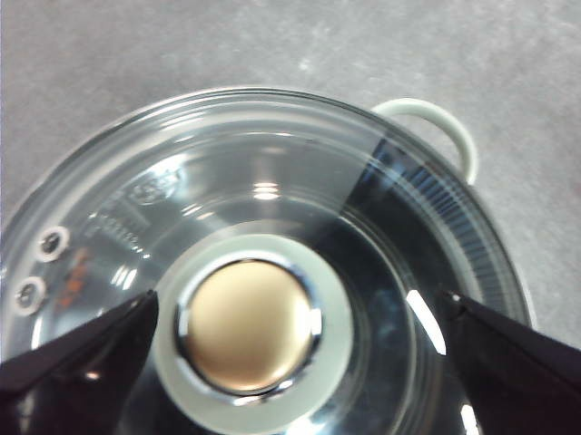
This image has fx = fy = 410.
<question>How far would my fingertips travel in a straight line to get to the lid at (211, 183), in metres?</question>
<answer>around 0.113 m</answer>
